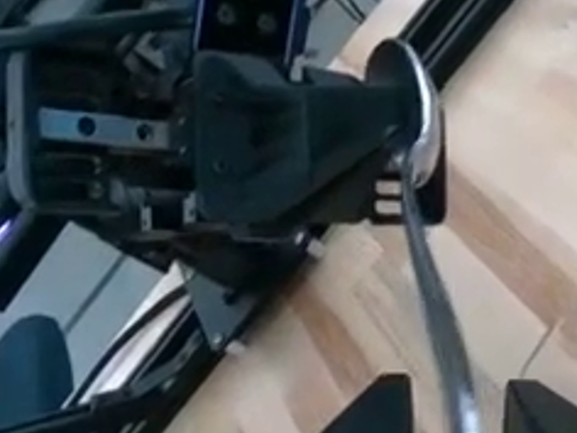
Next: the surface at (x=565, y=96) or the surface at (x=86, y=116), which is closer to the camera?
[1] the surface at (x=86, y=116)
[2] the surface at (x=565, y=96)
1
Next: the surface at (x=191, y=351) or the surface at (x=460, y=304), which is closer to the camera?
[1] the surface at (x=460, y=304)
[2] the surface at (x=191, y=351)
1
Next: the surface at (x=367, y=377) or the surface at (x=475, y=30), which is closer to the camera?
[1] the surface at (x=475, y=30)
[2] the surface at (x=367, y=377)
2
